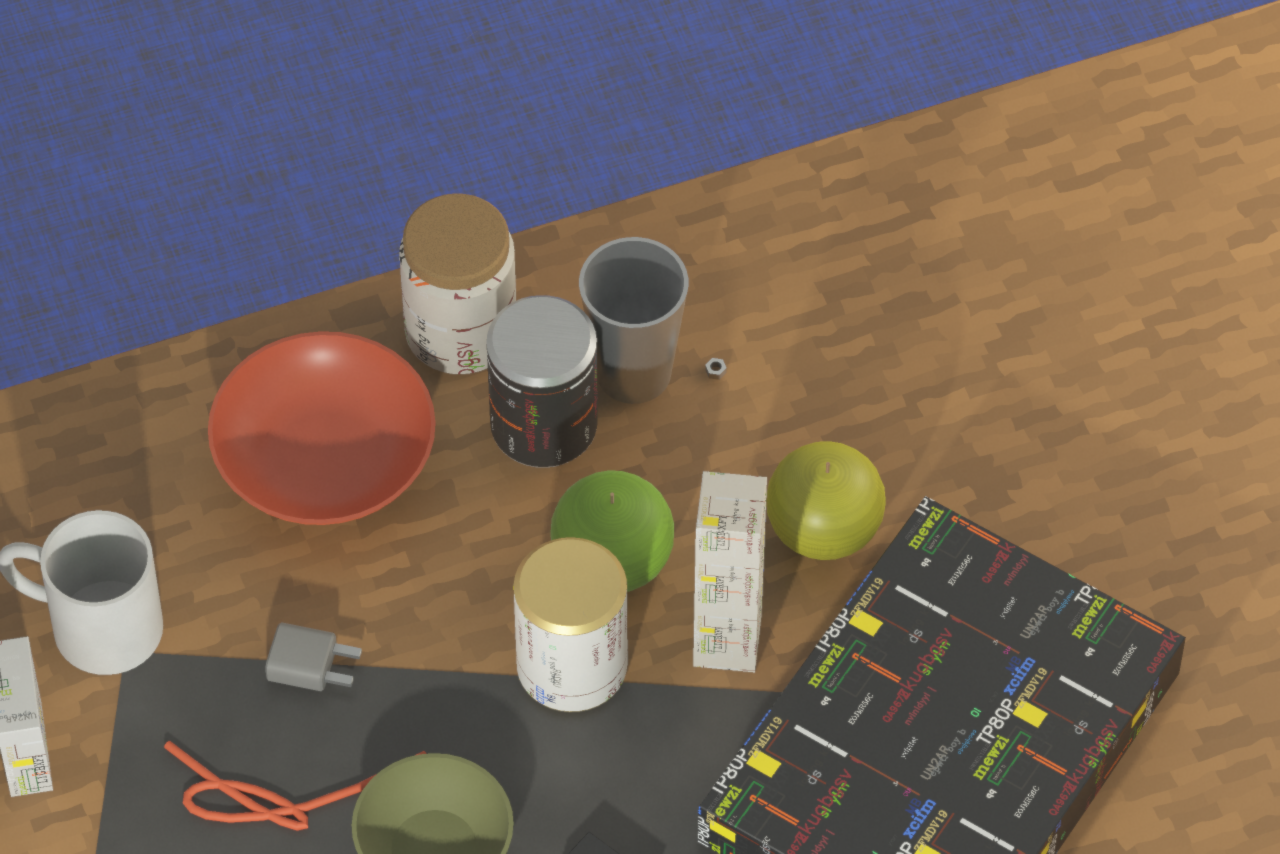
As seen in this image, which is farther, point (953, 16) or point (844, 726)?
point (953, 16)

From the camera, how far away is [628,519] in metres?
3.378

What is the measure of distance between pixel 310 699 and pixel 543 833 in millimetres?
186

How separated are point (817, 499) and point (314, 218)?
1125 millimetres

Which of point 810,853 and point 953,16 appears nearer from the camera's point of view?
point 810,853

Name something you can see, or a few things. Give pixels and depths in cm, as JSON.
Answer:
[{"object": "bowl", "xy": [321, 427], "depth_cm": 350.0}, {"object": "mug", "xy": [95, 590], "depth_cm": 342.9}]

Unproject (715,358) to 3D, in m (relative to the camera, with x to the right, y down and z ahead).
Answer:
(0.052, -0.048, 3.527)

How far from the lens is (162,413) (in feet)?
11.519

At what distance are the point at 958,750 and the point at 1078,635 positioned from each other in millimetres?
120

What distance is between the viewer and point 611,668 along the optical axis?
3.353 m

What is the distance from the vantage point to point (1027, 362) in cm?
353.4

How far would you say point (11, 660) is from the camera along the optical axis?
330.7cm

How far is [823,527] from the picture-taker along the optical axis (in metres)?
3.394

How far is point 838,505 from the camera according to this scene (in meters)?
3.391

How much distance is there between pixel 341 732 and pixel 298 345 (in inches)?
11.49

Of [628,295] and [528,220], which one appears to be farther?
[528,220]

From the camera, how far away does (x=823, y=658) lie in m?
3.348

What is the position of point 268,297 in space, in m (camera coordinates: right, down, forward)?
(-0.320, -0.112, 4.372)
